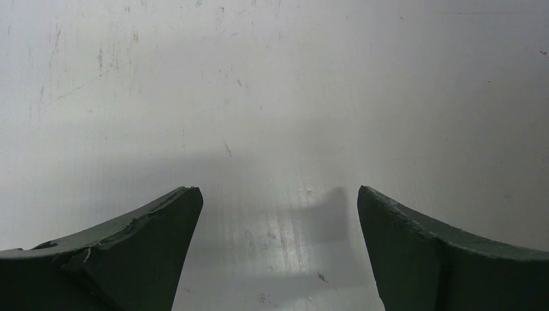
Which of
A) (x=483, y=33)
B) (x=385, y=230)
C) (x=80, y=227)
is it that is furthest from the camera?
(x=483, y=33)

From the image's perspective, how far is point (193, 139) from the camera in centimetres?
18.2

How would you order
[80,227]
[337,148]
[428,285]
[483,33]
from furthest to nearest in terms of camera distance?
[483,33]
[337,148]
[80,227]
[428,285]

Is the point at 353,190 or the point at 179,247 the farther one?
the point at 353,190

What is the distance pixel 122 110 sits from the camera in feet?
0.602

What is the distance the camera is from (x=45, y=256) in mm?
55

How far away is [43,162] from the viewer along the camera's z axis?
16.7cm

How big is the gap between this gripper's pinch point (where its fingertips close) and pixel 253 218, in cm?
3.0

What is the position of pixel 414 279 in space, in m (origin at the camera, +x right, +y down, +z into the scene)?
(0.042, 0.038, 0.087)

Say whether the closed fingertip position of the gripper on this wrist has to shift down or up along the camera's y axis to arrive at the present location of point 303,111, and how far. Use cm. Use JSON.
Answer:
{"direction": "up", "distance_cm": 5.1}

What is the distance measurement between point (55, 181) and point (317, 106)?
171mm

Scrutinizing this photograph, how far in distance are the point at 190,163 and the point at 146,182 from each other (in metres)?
0.028

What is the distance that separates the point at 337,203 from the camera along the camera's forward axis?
0.586 feet

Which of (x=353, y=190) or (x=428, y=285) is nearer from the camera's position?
(x=428, y=285)

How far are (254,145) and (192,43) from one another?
3.66 inches

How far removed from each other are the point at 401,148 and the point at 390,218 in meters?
0.105

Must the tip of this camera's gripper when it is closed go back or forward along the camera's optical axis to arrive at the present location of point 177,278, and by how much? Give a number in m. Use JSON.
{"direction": "back", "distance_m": 0.024}

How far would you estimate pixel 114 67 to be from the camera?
0.636 ft

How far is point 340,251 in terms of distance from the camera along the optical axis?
169 millimetres

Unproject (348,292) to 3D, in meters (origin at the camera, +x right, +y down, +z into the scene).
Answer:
(0.041, 0.078, 0.162)

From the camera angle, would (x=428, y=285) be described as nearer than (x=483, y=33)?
Yes

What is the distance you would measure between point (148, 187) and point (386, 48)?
0.203 meters

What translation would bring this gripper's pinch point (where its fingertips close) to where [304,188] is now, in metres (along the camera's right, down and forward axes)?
(0.018, 0.001, 0.030)

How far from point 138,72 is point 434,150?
0.216 metres

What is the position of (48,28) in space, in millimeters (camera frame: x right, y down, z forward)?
(-164, -92, 198)

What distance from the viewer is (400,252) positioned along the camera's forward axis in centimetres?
9.7

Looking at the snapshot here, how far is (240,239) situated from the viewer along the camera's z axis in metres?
0.166
